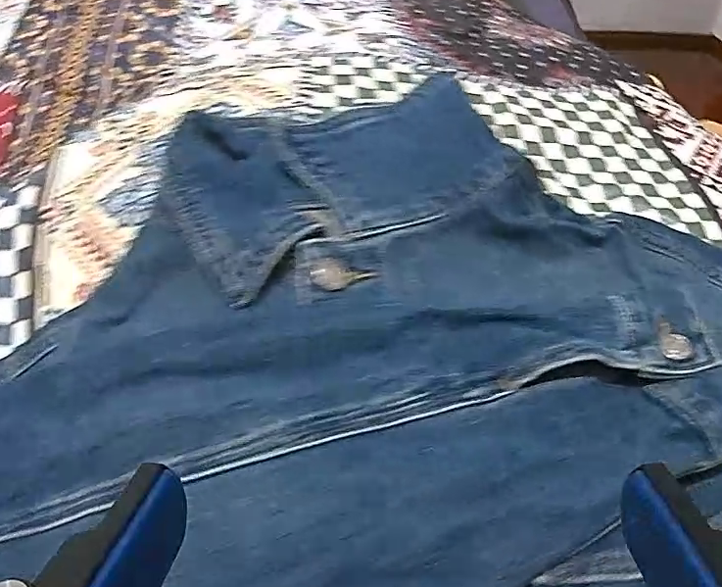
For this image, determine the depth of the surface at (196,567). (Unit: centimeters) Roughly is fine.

Approximately 21 centimeters.

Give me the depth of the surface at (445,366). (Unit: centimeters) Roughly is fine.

About 26 centimeters from the camera.

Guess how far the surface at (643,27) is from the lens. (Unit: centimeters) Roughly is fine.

The camera is 180 centimeters from the surface at (643,27).

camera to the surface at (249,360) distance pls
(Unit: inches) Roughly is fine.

The surface at (249,360) sits about 10 inches away.

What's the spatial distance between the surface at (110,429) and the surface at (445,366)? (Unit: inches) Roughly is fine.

I'd say 6 inches.

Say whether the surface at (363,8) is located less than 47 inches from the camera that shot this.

yes

